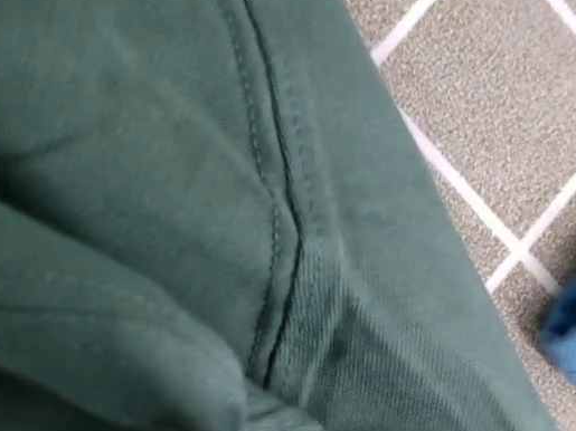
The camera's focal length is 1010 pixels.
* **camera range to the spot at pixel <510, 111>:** 8.2 in
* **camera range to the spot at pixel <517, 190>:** 8.2 in
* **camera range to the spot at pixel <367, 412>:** 7.2 in
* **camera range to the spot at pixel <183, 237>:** 6.6 in
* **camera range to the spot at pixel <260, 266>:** 6.8 in
